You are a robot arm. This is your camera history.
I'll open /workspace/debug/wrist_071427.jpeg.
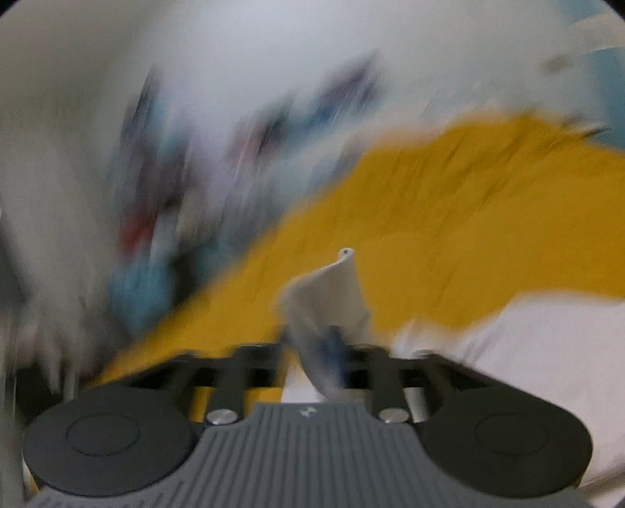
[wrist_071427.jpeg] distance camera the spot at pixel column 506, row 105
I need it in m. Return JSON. {"result_m": 1.24}
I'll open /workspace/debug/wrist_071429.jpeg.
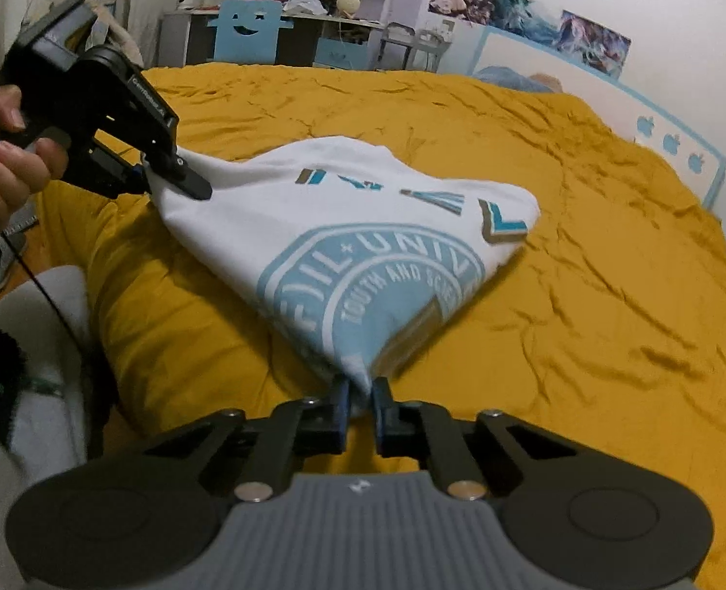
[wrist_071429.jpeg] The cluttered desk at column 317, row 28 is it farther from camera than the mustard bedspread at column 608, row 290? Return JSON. {"result": true}
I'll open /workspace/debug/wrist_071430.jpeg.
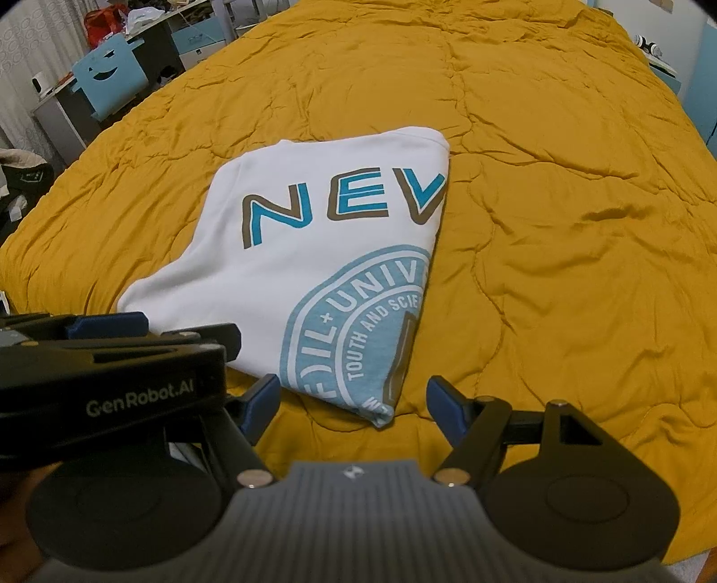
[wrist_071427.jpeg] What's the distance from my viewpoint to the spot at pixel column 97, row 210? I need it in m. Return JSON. {"result_m": 2.32}
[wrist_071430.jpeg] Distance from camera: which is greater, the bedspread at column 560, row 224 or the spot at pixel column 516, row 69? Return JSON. {"result": "spot at pixel column 516, row 69"}
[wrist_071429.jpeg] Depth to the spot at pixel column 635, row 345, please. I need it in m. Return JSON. {"result_m": 0.27}
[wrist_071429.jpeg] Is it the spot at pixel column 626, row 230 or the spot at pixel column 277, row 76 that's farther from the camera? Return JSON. {"result": "spot at pixel column 277, row 76"}
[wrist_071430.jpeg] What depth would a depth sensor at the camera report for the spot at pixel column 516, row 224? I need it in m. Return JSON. {"result_m": 0.30}
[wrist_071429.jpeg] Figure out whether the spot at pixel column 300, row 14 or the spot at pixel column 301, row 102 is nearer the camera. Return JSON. {"result": "spot at pixel column 301, row 102"}
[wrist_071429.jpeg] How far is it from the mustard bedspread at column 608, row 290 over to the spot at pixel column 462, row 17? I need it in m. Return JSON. {"result_m": 2.27}
